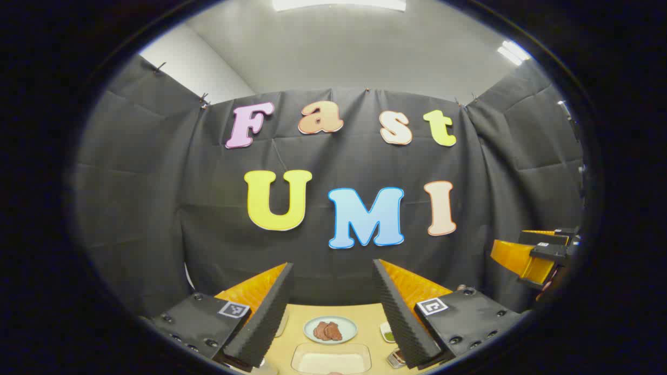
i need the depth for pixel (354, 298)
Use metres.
Looks like 0.739 metres.
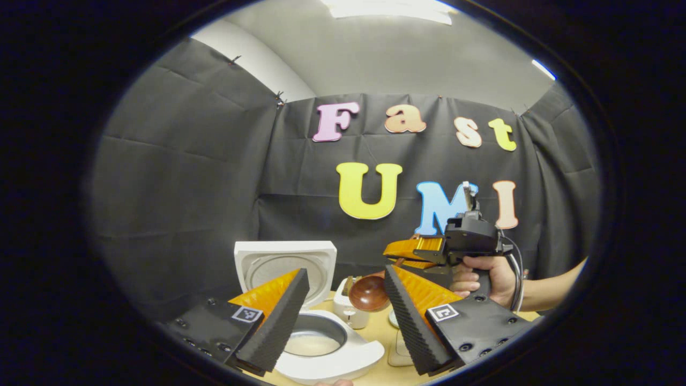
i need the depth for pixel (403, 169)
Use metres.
Looks like 0.907 metres.
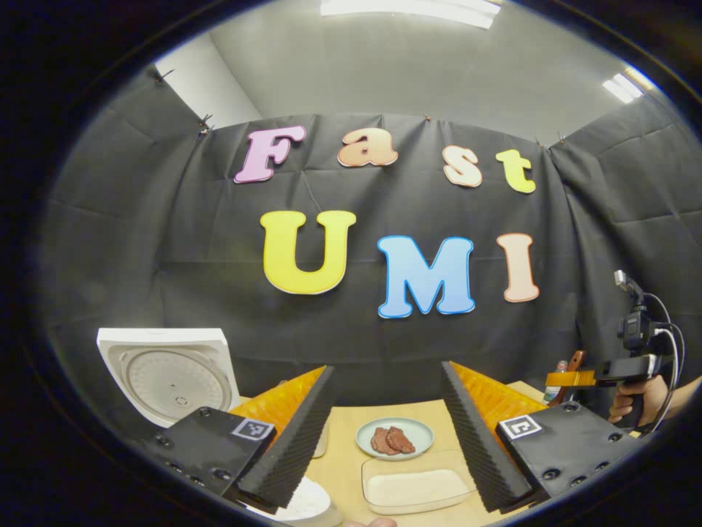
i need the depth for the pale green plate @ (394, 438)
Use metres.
Looks like 0.465 metres.
